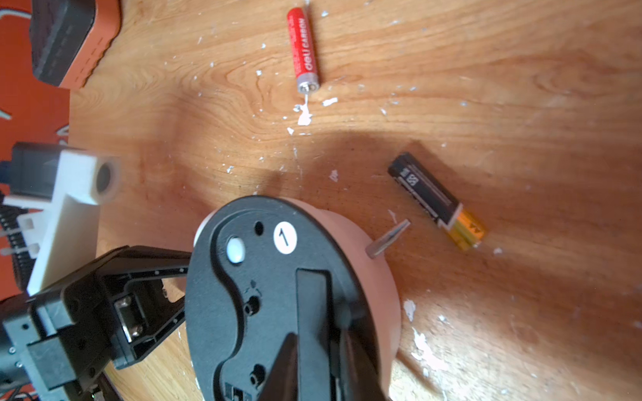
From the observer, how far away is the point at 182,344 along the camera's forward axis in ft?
0.86

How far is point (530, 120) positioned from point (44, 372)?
0.27 metres

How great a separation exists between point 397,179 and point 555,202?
0.201 feet

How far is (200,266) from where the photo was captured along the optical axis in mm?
134

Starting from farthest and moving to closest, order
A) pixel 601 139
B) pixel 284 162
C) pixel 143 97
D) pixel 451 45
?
pixel 143 97, pixel 284 162, pixel 451 45, pixel 601 139

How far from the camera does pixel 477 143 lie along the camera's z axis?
11.8 cm

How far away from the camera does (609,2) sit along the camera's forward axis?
94 millimetres

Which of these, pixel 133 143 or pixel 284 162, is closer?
pixel 284 162

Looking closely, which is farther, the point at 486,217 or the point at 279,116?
the point at 279,116

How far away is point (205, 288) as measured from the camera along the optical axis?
0.13 meters

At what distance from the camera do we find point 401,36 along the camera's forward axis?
137 millimetres

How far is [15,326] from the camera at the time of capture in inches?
5.43

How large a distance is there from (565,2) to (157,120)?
337 millimetres

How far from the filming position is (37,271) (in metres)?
0.15

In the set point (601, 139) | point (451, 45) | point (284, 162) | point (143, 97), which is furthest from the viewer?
point (143, 97)

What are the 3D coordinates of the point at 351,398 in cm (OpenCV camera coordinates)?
(0.7, 4.6, 6.5)

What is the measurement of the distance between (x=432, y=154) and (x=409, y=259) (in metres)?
0.05

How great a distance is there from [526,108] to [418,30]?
6.2 cm

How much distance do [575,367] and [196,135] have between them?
286 millimetres

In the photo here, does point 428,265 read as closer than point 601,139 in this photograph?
No

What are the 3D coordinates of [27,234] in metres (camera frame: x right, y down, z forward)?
(-0.181, 0.020, 0.160)

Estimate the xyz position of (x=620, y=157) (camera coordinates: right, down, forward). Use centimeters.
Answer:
(10.7, -1.4, 9.3)

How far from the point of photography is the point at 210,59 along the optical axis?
0.23 metres
